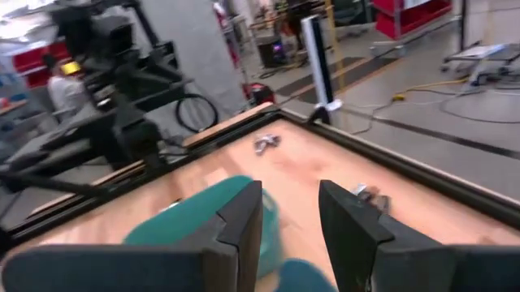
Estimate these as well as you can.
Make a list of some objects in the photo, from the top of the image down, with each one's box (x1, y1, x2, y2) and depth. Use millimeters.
red storage bin: [376, 0, 452, 40]; 3333 mm
metal cart: [370, 0, 457, 57]; 3339 mm
metal cart: [440, 0, 520, 86]; 2397 mm
teal plastic bin: [124, 176, 283, 277]; 399 mm

